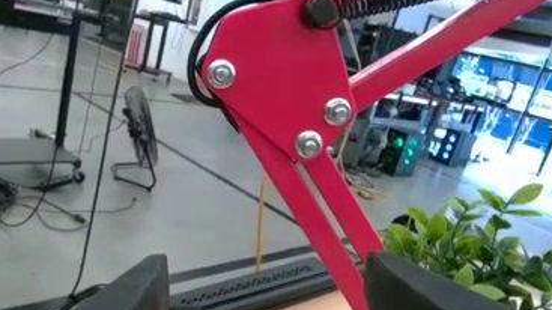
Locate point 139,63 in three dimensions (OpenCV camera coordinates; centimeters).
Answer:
(-144.7, -95.4, 503.7)

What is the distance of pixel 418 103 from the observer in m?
4.998

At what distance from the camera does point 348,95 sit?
161mm

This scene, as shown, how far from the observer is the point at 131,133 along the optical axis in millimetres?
3022

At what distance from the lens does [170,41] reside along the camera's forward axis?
505.1 cm

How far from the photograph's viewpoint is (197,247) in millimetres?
2379

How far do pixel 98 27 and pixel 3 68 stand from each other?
1.278m

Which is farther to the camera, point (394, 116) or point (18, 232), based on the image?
point (394, 116)

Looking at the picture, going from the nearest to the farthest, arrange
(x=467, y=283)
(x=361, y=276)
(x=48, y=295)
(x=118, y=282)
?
1. (x=118, y=282)
2. (x=361, y=276)
3. (x=467, y=283)
4. (x=48, y=295)

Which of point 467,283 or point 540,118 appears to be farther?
point 540,118

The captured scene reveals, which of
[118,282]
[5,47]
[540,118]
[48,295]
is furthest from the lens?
[540,118]

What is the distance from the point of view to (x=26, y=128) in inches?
122.15

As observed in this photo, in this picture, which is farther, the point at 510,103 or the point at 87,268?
the point at 510,103

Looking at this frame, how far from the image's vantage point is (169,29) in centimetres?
501.8

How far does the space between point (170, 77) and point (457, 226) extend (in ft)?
16.357

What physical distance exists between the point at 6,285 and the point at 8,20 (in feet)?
4.485

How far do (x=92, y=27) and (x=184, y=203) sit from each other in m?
1.148

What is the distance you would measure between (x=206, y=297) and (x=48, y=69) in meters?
3.697

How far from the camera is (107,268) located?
1.945m

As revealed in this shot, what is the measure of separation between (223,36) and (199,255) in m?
2.238

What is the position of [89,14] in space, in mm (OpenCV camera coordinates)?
(-976, -734, 2478)

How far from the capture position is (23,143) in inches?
110.08

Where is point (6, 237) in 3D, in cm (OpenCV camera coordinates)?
(-115.3, 34.9, 194.3)
